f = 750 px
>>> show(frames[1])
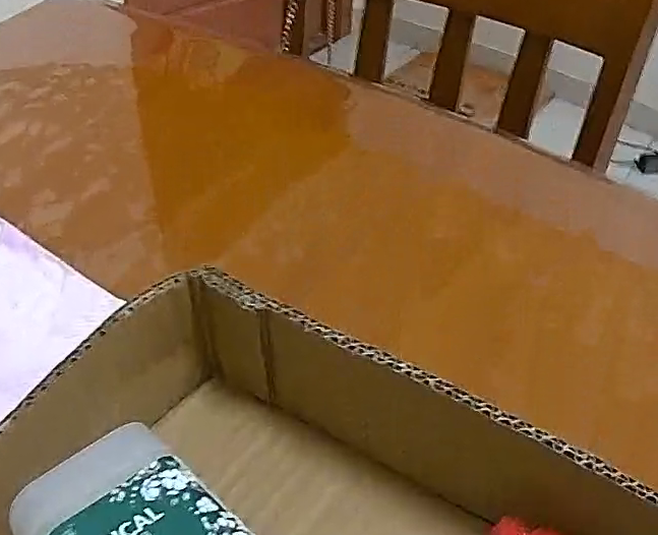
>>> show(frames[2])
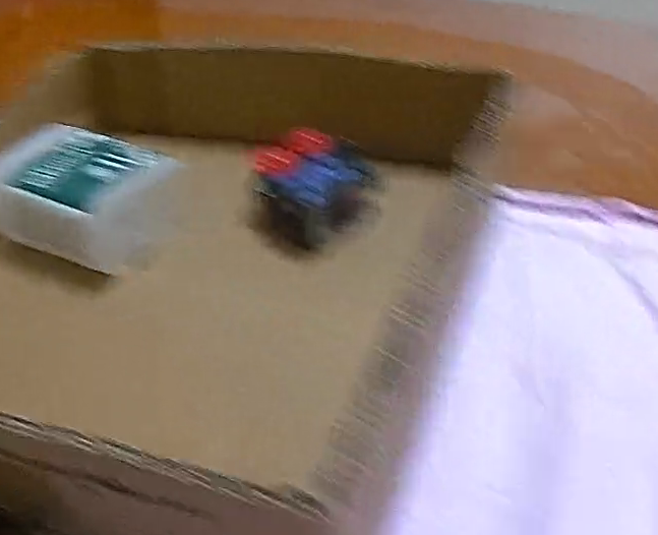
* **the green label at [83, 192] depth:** 32.5 cm
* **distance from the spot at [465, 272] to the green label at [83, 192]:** 17.0 cm
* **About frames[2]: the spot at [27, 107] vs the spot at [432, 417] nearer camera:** The spot at [432, 417]
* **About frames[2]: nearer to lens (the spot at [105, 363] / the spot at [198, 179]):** The spot at [105, 363]
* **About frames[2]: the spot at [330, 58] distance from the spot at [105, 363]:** 18.4 cm
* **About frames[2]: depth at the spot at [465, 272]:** 30.6 cm
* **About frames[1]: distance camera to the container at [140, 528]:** 22.3 cm
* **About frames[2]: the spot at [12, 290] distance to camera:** 34.5 cm
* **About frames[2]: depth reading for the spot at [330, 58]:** 37.6 cm
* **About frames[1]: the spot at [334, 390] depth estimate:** 28.0 cm
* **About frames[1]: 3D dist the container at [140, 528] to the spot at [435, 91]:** 61.4 cm
